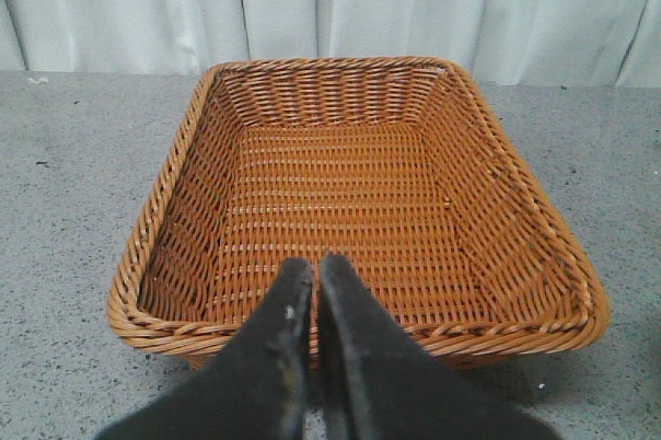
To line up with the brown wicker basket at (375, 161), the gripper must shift right.
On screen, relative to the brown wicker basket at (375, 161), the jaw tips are lower.
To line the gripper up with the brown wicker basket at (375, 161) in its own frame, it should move 2.4 inches to the right and 3.4 inches down.
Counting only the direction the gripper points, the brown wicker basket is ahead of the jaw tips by 13.4 inches.
